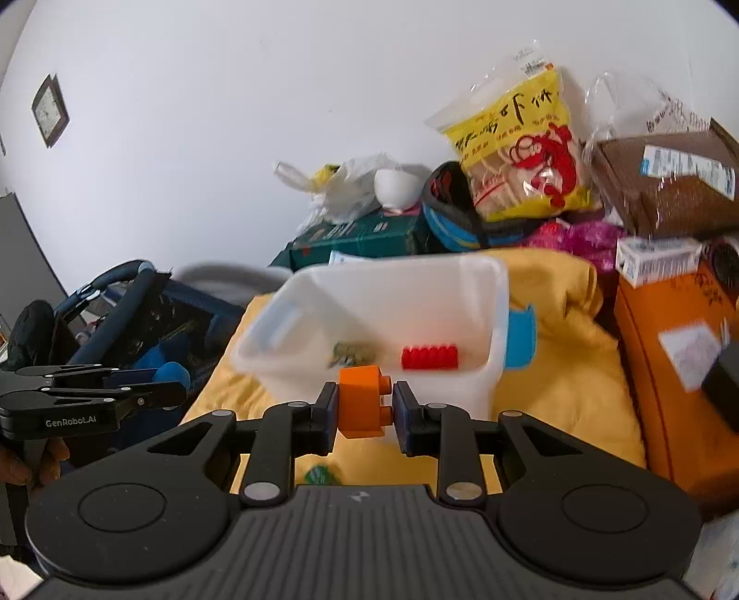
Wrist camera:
depth reading for the dark stroller at (130, 323): 59 cm
measured distance the spot at (633, 172) to the dark stroller at (130, 323): 91 cm
range to the orange brick at (363, 406): 13 cm
viewer distance to the bin at (497, 323): 28 cm
